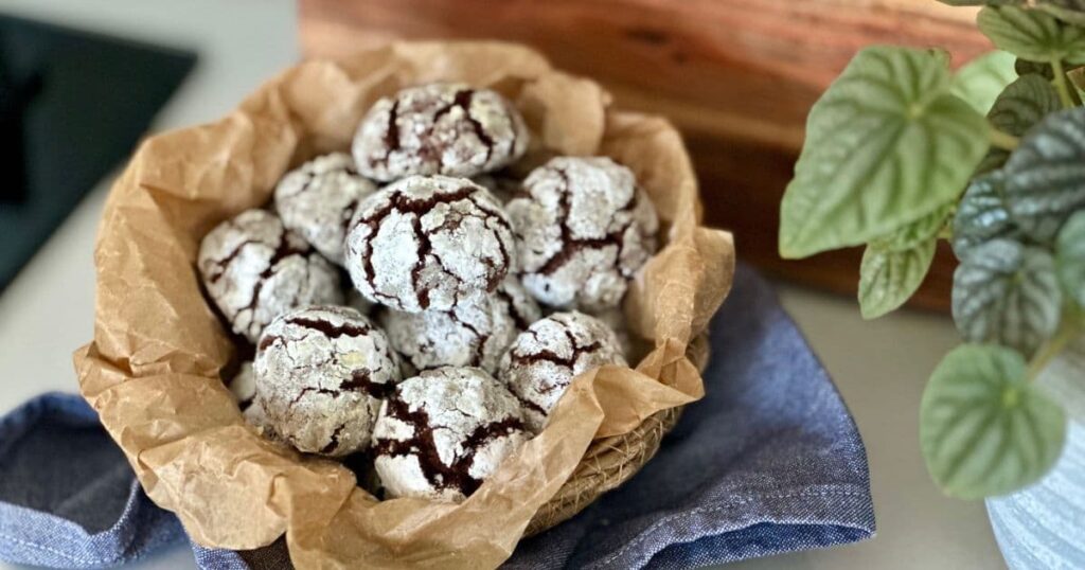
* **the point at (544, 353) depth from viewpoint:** 41 cm
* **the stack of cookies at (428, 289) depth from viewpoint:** 41 cm
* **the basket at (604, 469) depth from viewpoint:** 40 cm
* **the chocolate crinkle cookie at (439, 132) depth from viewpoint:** 44 cm
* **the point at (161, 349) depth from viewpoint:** 41 cm
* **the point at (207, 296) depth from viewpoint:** 44 cm
